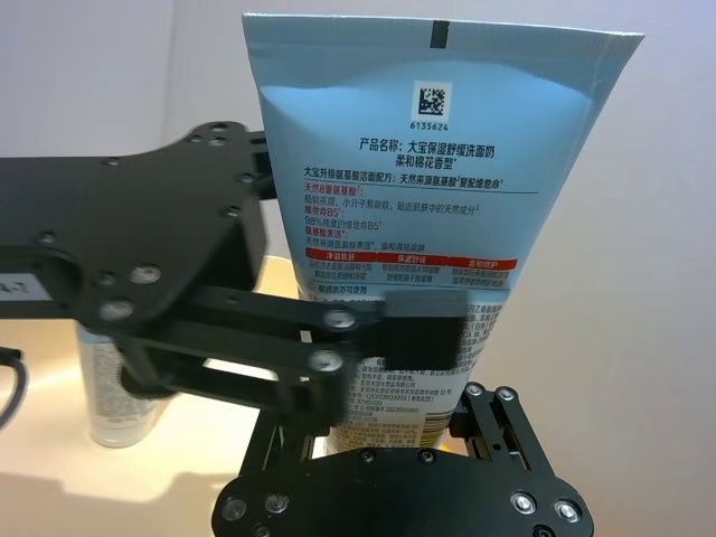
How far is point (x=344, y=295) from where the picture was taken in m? 0.118 m
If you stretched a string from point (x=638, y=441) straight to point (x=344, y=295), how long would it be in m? 0.274 m
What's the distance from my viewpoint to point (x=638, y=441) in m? 0.287 m
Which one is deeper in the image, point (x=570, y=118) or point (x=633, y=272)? point (x=633, y=272)
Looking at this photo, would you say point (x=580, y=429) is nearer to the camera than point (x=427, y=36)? nope
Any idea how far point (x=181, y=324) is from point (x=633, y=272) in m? 0.274 m
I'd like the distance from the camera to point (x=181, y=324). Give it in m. 0.090 m
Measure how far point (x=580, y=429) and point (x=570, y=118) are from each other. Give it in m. 0.290 m
